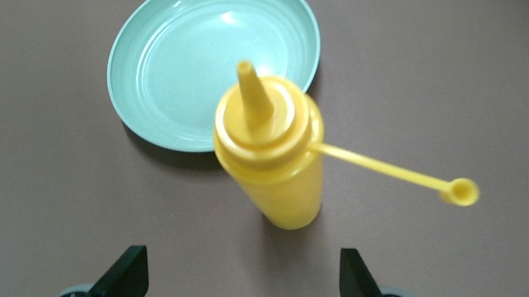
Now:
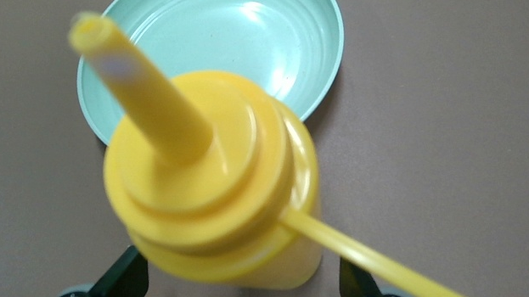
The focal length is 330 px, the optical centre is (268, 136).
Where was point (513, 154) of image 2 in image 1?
[450, 113]
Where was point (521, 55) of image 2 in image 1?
[452, 39]
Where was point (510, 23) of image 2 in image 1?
[443, 15]
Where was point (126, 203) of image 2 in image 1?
[233, 145]
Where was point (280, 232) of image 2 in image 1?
[308, 154]
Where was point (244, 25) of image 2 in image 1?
[237, 32]
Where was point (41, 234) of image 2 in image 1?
[97, 216]
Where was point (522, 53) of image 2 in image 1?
[453, 38]
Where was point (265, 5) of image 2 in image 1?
[252, 14]
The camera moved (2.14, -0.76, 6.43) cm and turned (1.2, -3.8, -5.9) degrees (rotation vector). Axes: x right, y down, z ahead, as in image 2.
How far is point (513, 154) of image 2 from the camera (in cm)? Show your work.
In image 1: (450, 113)
Lens distortion: small
Corrected for the turn = (450, 113) rotated by (-1.2, 3.8, 5.9) degrees = (481, 140)
Parallax in x = 481 - 513 = -32 px
Pixels from centre = 481 - 268 = 213 px
Depth = (focal length * move right - pixels from centre * move ahead) / parallax = (330 * 2.14 - 213 * 6.43) / (-32) = (706.2 - 1369.59) / (-32) = -663.39 / (-32) = 20.7 cm
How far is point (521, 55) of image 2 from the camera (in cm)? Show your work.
In image 1: (452, 39)
Lens distortion: small
Corrected for the turn = (452, 39) rotated by (-1.2, 3.8, 5.9) degrees = (490, 64)
Parallax in x = 490 - 521 = -31 px
Pixels from centre = 490 - 268 = 222 px
Depth = (focal length * move right - pixels from centre * move ahead) / parallax = (330 * 2.14 - 222 * 6.43) / (-31) = (706.2 - 1427.46) / (-31) = -721.26 / (-31) = 23.3 cm
